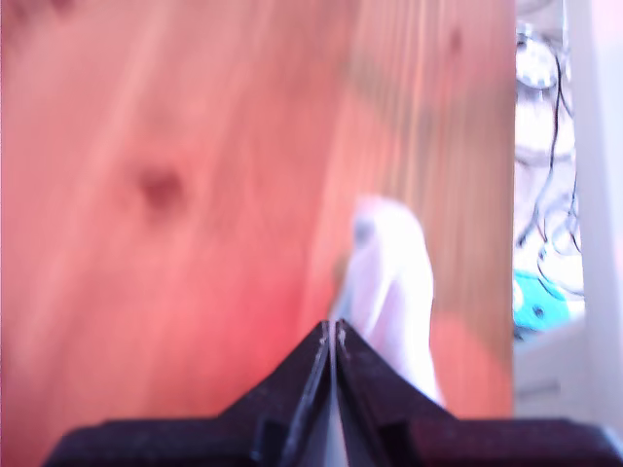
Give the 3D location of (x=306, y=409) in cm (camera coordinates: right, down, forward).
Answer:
(-0.2, 3.3, 8.6)

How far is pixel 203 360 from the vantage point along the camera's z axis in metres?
0.16

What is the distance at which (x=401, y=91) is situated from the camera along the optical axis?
221 millimetres

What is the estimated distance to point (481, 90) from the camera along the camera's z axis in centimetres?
23.0

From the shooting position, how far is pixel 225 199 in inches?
7.28

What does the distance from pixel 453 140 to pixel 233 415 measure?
177mm

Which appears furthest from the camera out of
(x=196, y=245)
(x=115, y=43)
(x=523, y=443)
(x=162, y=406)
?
(x=115, y=43)

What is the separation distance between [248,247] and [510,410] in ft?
0.40

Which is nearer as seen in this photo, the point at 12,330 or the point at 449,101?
the point at 12,330

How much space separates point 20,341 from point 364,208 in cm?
13.8

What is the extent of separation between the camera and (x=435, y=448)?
0.175ft

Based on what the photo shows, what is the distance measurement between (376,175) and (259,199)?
2.16 inches

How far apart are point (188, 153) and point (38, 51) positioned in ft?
0.27

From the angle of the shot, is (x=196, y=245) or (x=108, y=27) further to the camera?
(x=108, y=27)

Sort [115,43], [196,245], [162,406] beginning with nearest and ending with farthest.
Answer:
[162,406], [196,245], [115,43]

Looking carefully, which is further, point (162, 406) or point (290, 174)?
point (290, 174)

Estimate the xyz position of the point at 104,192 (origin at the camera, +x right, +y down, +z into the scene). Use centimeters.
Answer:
(-8.6, -1.9, 17.8)

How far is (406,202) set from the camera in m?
0.20

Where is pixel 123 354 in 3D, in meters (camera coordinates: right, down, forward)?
(-0.069, 0.041, 0.158)

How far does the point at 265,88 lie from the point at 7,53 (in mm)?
114

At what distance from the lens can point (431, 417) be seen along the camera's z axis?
0.08m

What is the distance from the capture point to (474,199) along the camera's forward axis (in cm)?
20.4

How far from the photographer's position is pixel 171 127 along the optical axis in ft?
0.63
